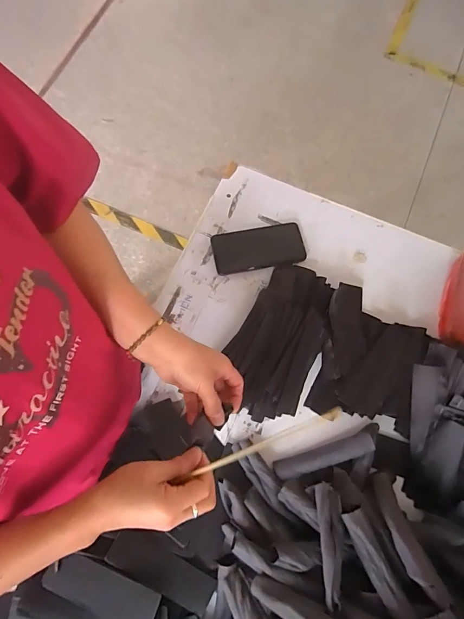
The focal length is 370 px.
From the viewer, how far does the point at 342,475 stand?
1.750 ft

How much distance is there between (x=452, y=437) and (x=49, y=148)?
600 millimetres

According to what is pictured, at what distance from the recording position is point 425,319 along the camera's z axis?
64.8 centimetres

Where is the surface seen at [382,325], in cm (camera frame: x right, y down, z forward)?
(25.9, 2.7, 63.6)

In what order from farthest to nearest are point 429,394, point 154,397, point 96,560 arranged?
point 154,397 > point 429,394 > point 96,560

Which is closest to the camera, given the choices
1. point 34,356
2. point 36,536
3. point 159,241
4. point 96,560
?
point 34,356

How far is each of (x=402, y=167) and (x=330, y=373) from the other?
1485 mm

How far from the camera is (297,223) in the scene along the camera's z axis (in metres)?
0.70

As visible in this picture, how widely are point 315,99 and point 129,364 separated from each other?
1.86 m

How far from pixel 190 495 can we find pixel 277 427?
0.26 m

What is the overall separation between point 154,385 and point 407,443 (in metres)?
0.42

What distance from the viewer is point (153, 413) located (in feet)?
1.95

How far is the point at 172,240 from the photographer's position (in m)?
1.56

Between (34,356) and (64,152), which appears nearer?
(34,356)

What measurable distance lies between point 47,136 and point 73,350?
0.600 ft

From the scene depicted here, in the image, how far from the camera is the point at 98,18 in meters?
1.93

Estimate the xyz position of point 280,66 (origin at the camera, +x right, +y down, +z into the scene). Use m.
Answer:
(0.247, -1.236, 1.886)

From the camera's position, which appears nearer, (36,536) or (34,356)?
(34,356)

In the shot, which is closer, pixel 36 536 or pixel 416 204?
pixel 36 536

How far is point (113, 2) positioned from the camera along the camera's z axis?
1.94 meters

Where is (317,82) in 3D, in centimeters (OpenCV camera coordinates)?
(43.3, -115.3, 188.1)

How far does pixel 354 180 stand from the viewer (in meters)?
1.77

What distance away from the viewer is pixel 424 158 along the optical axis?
1.68 meters
